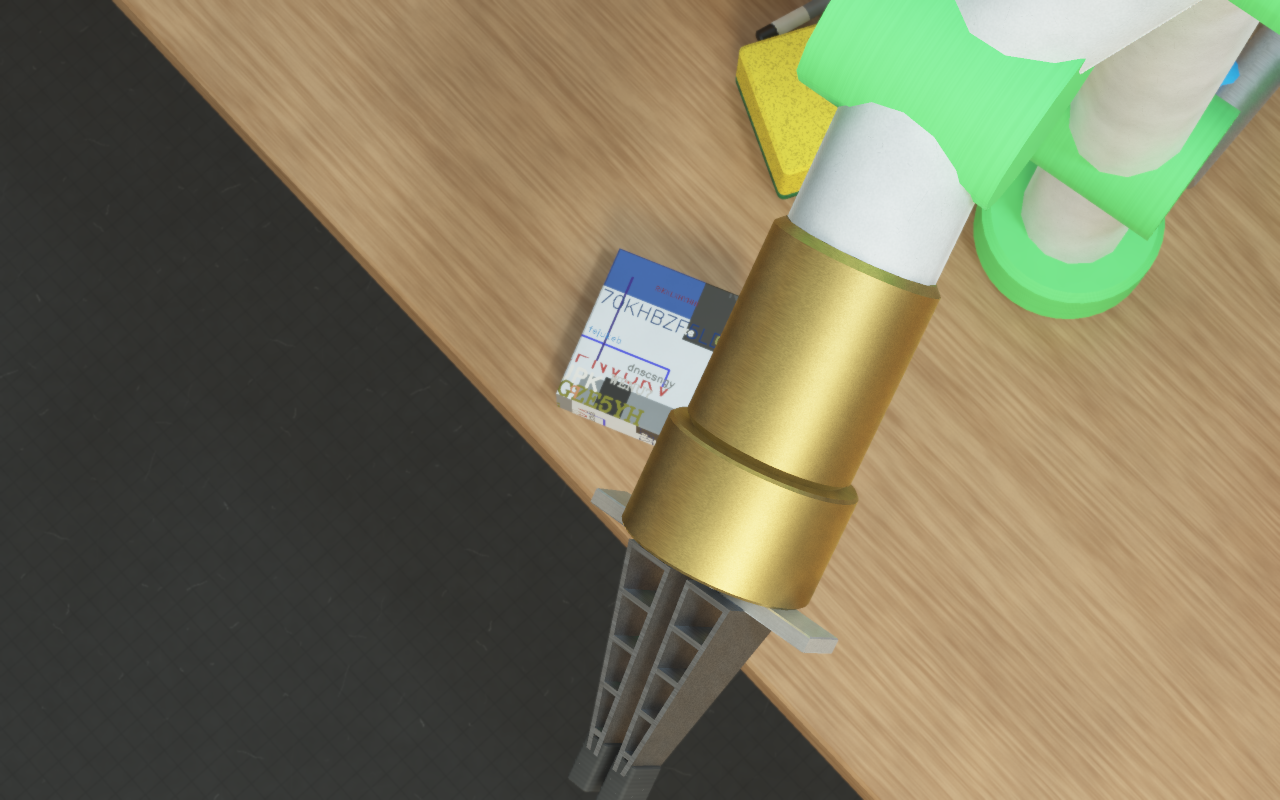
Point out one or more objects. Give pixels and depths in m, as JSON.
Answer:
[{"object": "box", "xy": [643, 346], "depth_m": 1.167}]

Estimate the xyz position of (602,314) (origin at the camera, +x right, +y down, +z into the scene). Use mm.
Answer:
(-18, -42, 1171)

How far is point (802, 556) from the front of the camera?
78.1 cm

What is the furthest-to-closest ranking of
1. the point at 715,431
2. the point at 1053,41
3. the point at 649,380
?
the point at 649,380, the point at 715,431, the point at 1053,41

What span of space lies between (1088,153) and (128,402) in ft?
4.288

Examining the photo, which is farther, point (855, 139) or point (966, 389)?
point (966, 389)

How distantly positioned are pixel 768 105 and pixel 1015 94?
1.502 feet

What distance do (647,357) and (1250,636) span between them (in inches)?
12.78

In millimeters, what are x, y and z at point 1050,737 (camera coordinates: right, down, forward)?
(198, 163, 1148)

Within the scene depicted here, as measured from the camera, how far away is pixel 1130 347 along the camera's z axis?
1.199 metres

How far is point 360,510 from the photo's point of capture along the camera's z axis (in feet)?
7.006

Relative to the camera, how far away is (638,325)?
1170 mm

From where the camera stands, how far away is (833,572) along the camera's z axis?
116.7 cm

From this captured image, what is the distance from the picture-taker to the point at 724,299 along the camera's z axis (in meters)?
1.174

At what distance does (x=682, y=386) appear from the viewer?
1.162m

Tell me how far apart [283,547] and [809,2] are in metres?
1.034

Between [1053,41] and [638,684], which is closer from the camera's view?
[1053,41]

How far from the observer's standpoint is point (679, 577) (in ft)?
2.649
